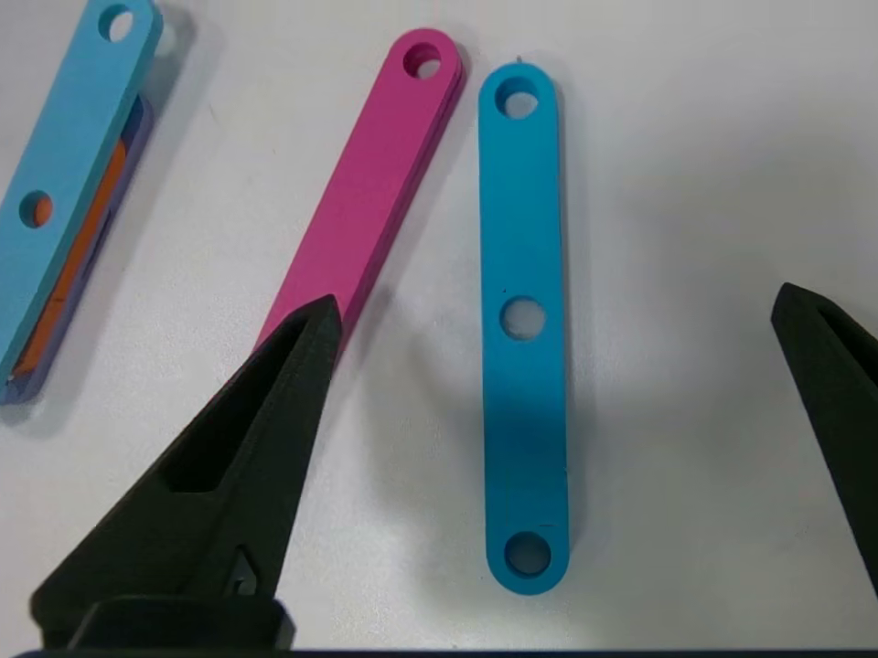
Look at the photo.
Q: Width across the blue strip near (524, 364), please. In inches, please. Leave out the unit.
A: 0.7
